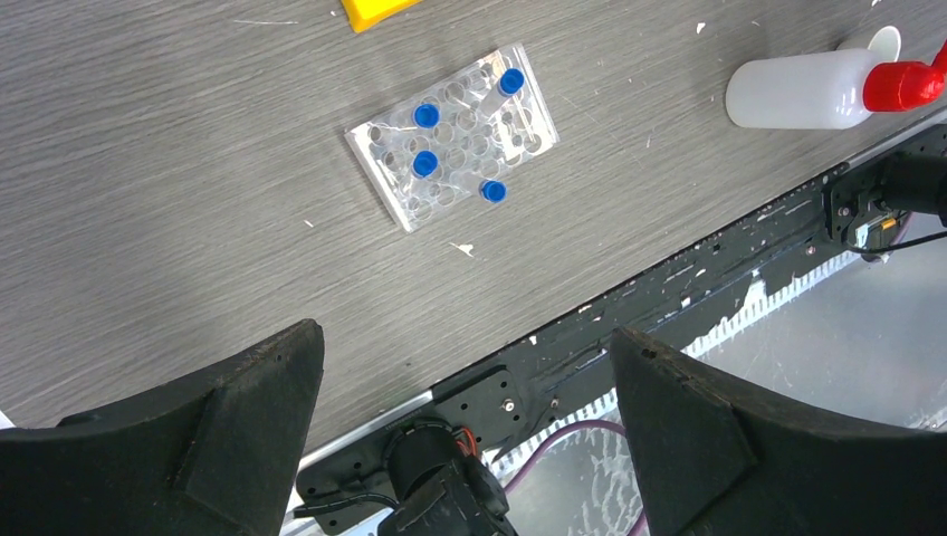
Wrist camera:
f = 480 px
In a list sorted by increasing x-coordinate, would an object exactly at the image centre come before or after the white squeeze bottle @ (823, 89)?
before
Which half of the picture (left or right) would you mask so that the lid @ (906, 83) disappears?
right
